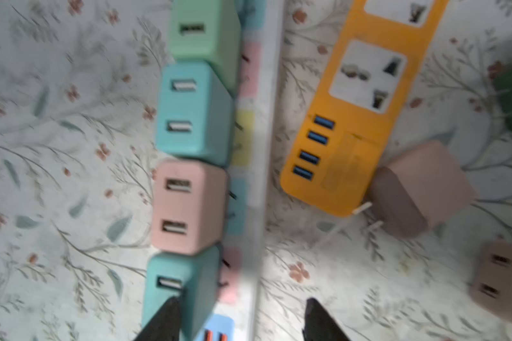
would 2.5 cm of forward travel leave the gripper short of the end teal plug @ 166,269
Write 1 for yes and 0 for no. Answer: 0
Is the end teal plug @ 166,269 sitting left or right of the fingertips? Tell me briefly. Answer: My answer: left.
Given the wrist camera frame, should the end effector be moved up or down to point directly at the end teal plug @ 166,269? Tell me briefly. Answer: Up, in the image.
